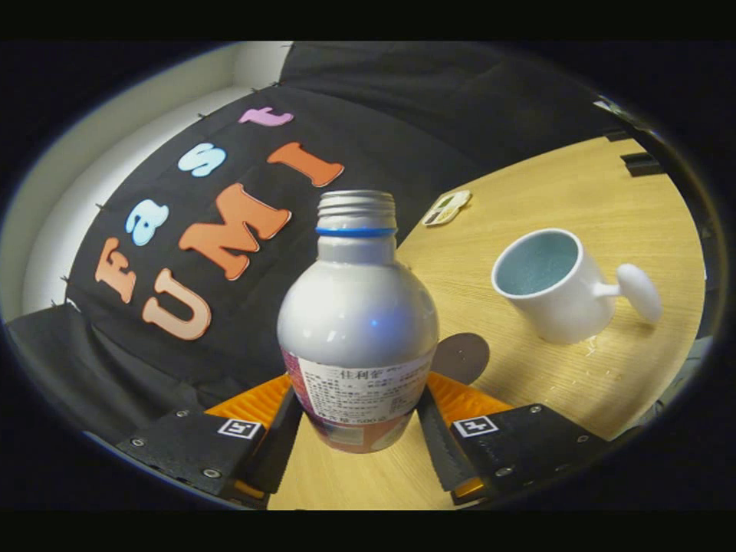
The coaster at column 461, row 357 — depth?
20.0cm

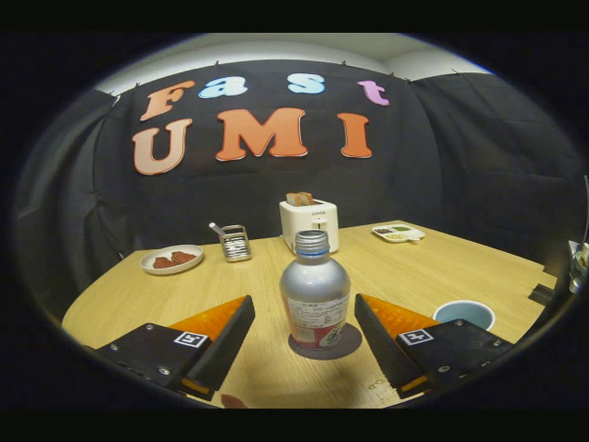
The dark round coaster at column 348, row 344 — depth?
18.0cm

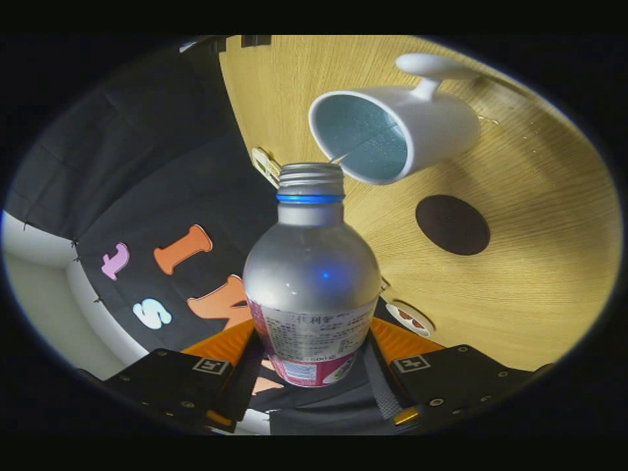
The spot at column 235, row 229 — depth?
64.6cm

